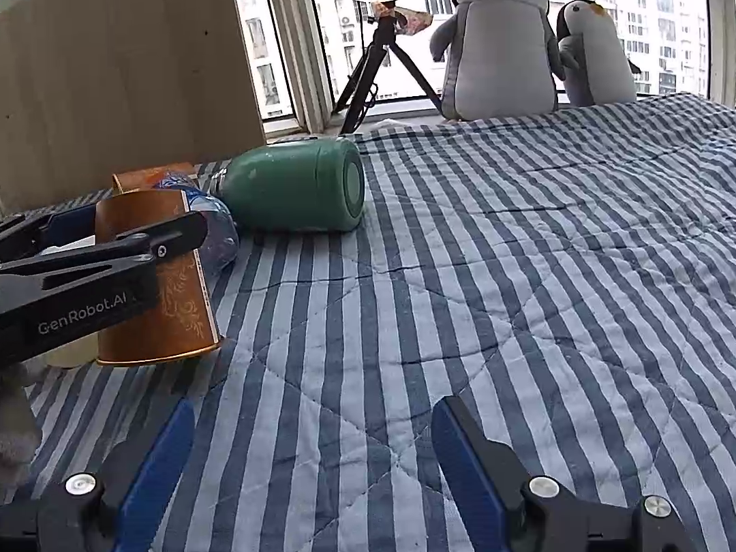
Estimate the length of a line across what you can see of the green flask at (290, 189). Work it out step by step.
Real size ~ 7.3 cm
Edge pixels: (290, 141), (291, 231)
Size in pixels = sqrt((291 - 290)**2 + (231 - 141)**2) = 90 px
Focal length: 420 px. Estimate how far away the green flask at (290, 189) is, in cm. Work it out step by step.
Depth = focal length * real size / size in pixels = 420 * 7.3 / 90 = 34.1 cm
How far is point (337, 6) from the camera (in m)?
0.568
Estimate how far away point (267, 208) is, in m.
0.331
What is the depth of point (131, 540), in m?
0.067
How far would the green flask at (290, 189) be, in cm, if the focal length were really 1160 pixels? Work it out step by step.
Depth = focal length * real size / size in pixels = 1160 * 7.3 / 90 = 94.1 cm
